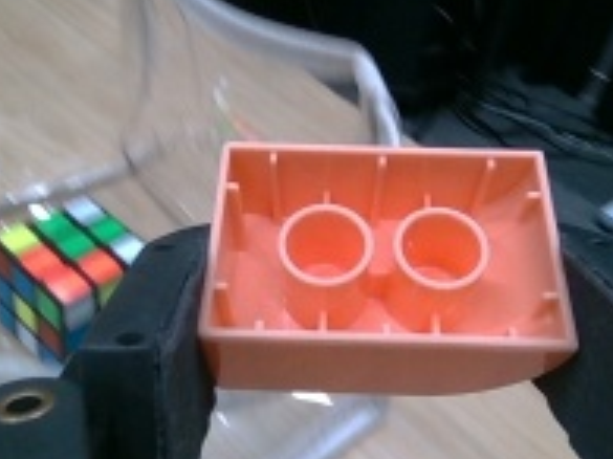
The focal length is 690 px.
Relative to the camera, the orange brick near (381,265) sits at a depth of 0.086 m.
Weighing point (86,218) against point (611,410) for camera distance, the nearer is point (611,410).
Point (20,259) and point (425,92) differ in depth, and the closer of them is point (20,259).
Of point (441,7) and point (83,309), nearest the camera position is point (83,309).
The camera sees point (517,7) at a depth of 1.600 m.
